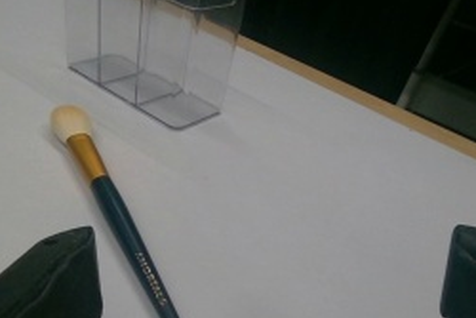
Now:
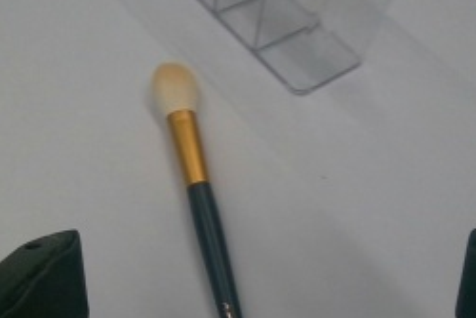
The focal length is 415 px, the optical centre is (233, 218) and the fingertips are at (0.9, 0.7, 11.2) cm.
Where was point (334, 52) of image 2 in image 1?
[198, 106]
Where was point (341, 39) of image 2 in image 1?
[202, 98]
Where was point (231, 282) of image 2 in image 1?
[140, 242]
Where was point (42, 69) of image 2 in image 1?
out of view
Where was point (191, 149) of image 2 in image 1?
[91, 157]
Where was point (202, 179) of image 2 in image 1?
[104, 175]
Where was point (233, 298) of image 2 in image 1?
[143, 251]
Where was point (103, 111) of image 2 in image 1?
[5, 142]
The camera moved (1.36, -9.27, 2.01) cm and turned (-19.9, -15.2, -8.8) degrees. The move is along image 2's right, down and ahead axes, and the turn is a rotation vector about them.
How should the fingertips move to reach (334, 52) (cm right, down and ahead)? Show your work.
Same point in image 1: (198, 106)
Lens distortion: small
Without the rotation = (198, 106) rotated by (19.9, 15.2, 8.8) degrees = (348, -73)
Disparity in y = -73 − 52 = -125 px
Pixels from centre = -73 − 218 = -291 px
Depth = (focal length × move down − pixels from centre × move ahead) ÷ disparity = (415 × (-9.27) − (-291) × 2.01) ÷ (-125) = (-3847.05 − (-584.91)) ÷ (-125) = -3262.14 ÷ (-125) = 26.1 cm
Right of the camera = (x − centre x) × depth ÷ focal length = (334 − 233) × 26.1 ÷ 415 = 6.4 cm
Down from the camera = (y − centre y) × depth ÷ focal length = (52 − 218) × 26.1 ÷ 415 = -10.4 cm
From the fingertips = (right, down, depth) − fingertips = (6.4, -10.4, 26.1) − (0.9, 0.7, 11.2) = (5.5, -11.1, 14.9) cm
Is that point where the fingertips would close? no
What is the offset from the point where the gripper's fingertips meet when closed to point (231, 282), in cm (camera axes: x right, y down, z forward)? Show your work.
Same point in image 1: (140, 242)
Lens distortion: small
Without the rotation = (140, 242) rotated by (19.9, 15.2, 8.8) degrees = (259, 89)
Disparity in y = 89 − 282 = -193 px
Pixels from centre = 89 − 218 = -129 px
Depth = (focal length × move down − pixels from centre × move ahead) ÷ disparity = (415 × (-9.27) − (-129) × 2.01) ÷ (-193) = (-3847.05 − (-259.29)) ÷ (-193) = -3587.76 ÷ (-193) = 18.6 cm
Right of the camera = (x − centre x) × depth ÷ focal length = (231 − 233) × 18.6 ÷ 415 = -0.1 cm
Down from the camera = (y − centre y) × depth ÷ focal length = (282 − 218) × 18.6 ÷ 415 = 2.9 cm
From the fingertips = (right, down, depth) − fingertips = (-0.1, 2.9, 18.6) − (0.9, 0.7, 11.2) = (-1.0, 2.2, 7.4) cm
Is that point where the fingertips would close? no
